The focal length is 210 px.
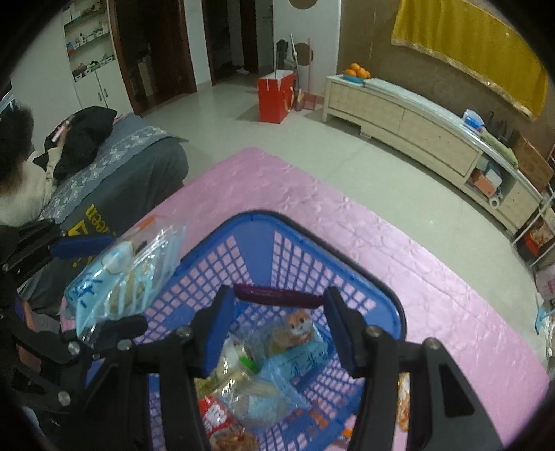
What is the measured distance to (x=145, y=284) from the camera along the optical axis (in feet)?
0.307

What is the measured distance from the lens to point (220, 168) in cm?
42.4

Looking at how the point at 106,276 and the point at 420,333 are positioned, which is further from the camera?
the point at 420,333

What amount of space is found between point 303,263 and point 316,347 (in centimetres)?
9.4

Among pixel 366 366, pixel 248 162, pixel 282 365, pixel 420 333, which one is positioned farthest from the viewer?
pixel 248 162

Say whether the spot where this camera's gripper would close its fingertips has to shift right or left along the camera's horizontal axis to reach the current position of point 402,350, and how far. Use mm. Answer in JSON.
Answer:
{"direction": "right", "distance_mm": 48}

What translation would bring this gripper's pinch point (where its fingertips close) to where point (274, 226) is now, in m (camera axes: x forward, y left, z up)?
(0.051, 0.005, 0.044)

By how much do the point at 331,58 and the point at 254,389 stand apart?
1.960 m

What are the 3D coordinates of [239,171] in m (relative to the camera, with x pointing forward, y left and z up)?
(0.415, 0.080, 0.128)

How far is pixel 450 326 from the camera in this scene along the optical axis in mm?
219

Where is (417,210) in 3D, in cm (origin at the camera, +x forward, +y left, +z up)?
(92.0, -70.4, 12.4)

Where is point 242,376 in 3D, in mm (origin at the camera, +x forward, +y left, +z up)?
(176, 37, -142)

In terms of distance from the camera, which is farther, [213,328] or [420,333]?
[420,333]

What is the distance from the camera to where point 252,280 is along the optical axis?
255mm

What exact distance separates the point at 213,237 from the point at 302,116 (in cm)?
162.2

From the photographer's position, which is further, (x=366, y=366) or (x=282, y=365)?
(x=282, y=365)

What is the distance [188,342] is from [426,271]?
1.117 ft

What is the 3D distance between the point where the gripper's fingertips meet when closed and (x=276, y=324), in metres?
0.101

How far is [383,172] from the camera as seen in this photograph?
1.075 m

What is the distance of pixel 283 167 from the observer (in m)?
0.418

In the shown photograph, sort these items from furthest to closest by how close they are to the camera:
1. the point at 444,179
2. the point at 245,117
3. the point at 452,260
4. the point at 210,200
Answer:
1. the point at 245,117
2. the point at 444,179
3. the point at 452,260
4. the point at 210,200

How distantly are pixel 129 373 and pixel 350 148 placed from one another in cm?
138.8

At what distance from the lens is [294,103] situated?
5.000 feet

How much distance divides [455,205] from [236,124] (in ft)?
5.262

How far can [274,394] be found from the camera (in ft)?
0.511

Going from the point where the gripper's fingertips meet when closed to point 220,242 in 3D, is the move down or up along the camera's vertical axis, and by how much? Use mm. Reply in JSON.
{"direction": "up", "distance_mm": 30}

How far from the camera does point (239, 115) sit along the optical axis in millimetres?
1533
